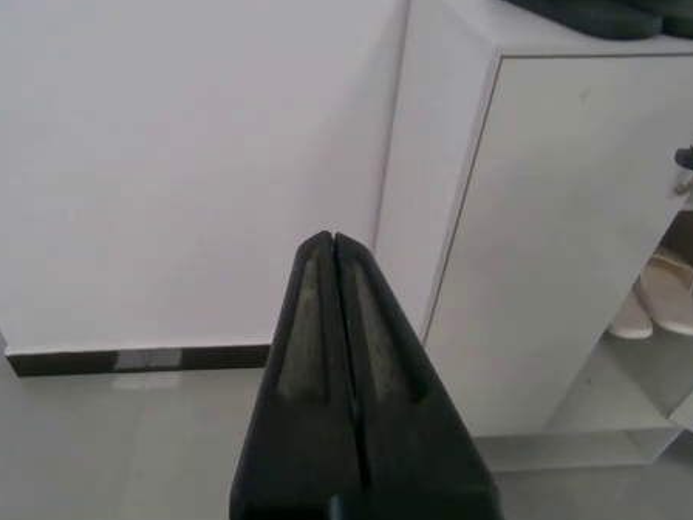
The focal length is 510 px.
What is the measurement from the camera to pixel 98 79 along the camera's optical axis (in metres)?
0.558

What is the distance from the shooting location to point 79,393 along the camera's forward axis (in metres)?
0.808

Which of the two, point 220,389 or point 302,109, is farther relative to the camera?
point 220,389

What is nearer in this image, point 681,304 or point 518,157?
point 518,157

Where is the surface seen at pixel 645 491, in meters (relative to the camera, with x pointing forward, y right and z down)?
(0.858, 0.482, 0.375)

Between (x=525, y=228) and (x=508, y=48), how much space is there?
0.578 ft

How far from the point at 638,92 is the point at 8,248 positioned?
777mm

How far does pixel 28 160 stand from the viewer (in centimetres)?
60.6

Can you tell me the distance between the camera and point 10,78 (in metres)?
0.539

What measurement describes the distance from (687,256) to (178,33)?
0.772 meters

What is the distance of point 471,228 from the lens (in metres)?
0.504

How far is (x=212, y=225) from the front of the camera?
0.716 meters

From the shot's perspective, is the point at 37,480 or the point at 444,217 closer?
the point at 444,217

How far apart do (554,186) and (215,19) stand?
38.8cm

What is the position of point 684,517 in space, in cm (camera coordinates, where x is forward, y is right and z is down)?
(83.8, 52.9, 40.6)

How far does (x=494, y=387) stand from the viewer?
2.230 feet

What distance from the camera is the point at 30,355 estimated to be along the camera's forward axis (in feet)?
2.654

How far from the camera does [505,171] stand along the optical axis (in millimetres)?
472

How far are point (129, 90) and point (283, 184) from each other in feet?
0.748

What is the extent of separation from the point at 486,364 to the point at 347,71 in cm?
39.2

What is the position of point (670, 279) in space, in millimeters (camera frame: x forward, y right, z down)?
(737, 442, 27)
